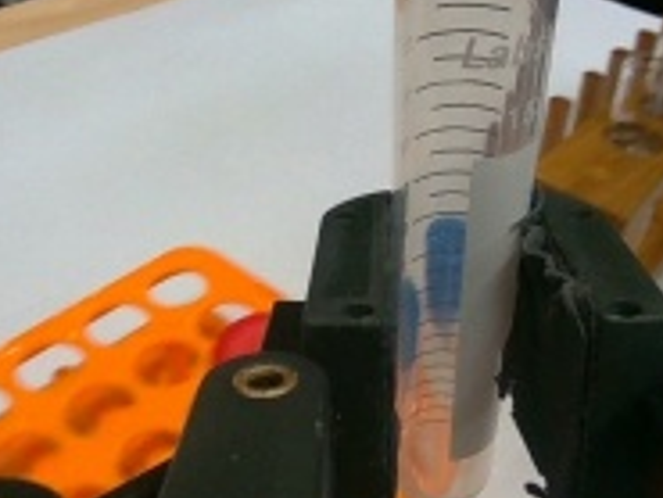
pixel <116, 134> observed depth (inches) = 15.6
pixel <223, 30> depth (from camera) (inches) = 19.6
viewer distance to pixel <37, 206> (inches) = 13.8
